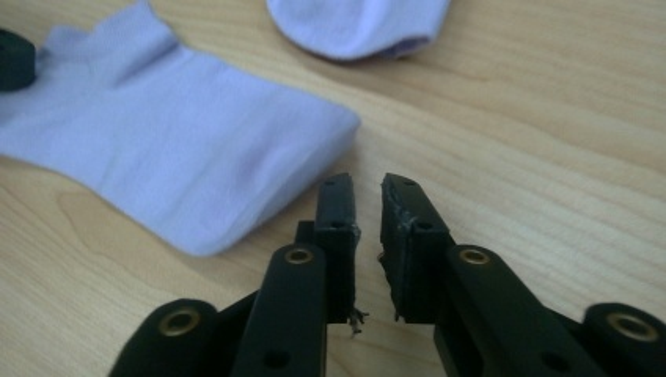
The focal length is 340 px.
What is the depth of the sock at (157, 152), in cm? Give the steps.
Real size ~ 8.3 cm
Edges: (125, 213), (209, 55)
Apparent size = sqrt((209 - 125)**2 + (213 - 55)**2) = 179 px
Distance = focal length * real size / apparent size = 340 * 8.3 / 179 = 15.8 cm
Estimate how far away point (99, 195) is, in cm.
14.5
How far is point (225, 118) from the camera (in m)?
0.152
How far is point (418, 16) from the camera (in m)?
0.137
